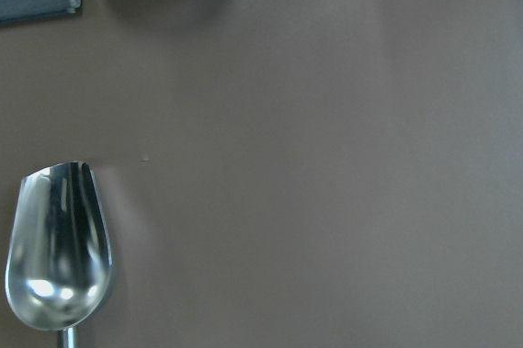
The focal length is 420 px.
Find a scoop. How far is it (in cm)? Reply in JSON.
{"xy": [59, 259], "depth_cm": 38.6}
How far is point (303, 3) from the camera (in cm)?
39.5
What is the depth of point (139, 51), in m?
0.406
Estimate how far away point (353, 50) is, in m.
0.390
